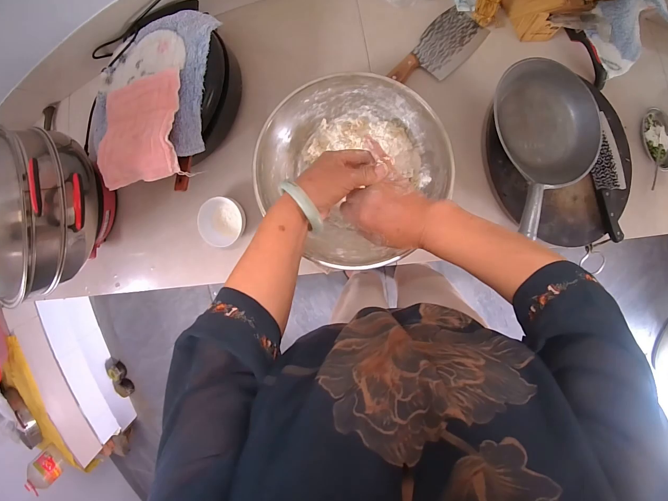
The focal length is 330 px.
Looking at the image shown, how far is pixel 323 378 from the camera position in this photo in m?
0.232

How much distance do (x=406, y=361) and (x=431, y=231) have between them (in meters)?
0.166

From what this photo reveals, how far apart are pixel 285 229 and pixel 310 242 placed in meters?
0.199

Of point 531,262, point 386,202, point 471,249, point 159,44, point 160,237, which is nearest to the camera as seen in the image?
point 531,262

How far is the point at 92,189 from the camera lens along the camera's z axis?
0.492 m

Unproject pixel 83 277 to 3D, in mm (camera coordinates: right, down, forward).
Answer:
(-670, 65, 672)

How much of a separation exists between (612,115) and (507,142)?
0.877 ft

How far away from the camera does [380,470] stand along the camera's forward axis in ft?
0.557

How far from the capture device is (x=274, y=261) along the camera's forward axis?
0.336 meters

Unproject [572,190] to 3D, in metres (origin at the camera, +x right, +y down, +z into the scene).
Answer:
(0.420, -0.111, 0.452)

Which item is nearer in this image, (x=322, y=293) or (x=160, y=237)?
(x=160, y=237)

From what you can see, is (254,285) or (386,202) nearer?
(254,285)

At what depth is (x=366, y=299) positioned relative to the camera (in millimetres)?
780

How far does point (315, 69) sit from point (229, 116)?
179 millimetres

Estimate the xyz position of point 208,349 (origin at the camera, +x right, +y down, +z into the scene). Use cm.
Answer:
(-12.1, 9.4, 28.5)

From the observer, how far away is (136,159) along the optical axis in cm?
42.8

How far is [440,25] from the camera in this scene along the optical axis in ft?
1.545

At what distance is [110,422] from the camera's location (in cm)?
121.1

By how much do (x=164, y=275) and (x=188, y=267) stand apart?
0.233 ft

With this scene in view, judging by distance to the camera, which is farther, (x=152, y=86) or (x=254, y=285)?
(x=152, y=86)

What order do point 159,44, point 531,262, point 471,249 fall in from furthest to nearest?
point 159,44
point 471,249
point 531,262

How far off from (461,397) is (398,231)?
0.210 m

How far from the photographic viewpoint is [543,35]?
1.333 ft
